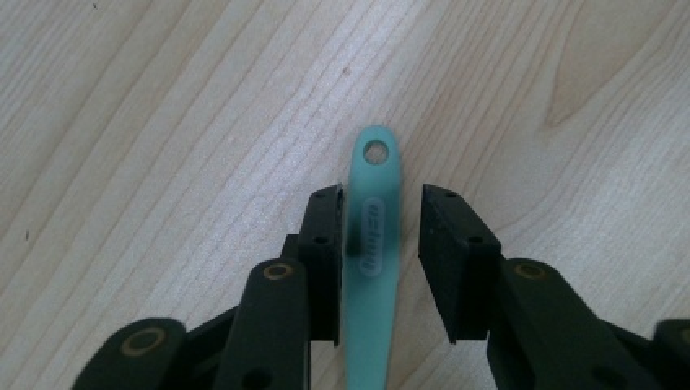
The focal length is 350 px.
Farther one, the teal handle at (370, 244) or the point at (192, 17)? Answer: point at (192, 17)
Farther one, the point at (199, 231) or the point at (352, 374)? Answer: point at (199, 231)
Need depth of the point at (506, 88) from the camera. Measure in centimetres. Round it. Just the number. Answer: 12
Guess how far the point at (194, 90) is from the lens. Measure in centimetres. Round it. Just the number. Answer: 12
Work out how far the point at (506, 88) is from the teal handle at (370, 244). Measure in centimetres. Round it. Just the number. Answer: 7
is the camera less than 9 cm away from the point at (80, 23) Answer: no
